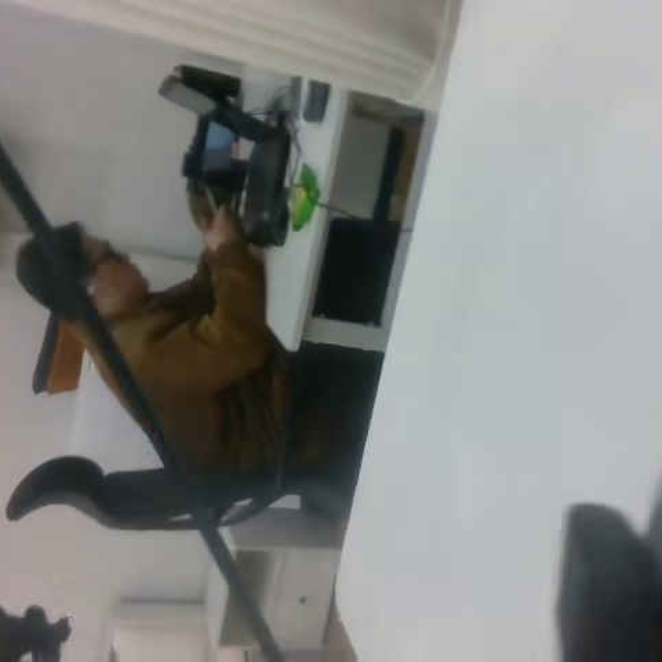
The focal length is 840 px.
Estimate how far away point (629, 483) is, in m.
0.395
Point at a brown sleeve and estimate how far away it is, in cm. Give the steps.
Pixel: (208, 352)
Edge pixels: (180, 391), (263, 268)
Size in pixels = sqrt((263 - 180)^2 + (391 - 268)^2) = 148 px
True size ≈ 32.0 cm
Depth = focal length * true size / size in pixels = 840 * 32.0 / 148 = 181.6 cm
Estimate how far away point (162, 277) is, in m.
3.084
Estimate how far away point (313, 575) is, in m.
3.066
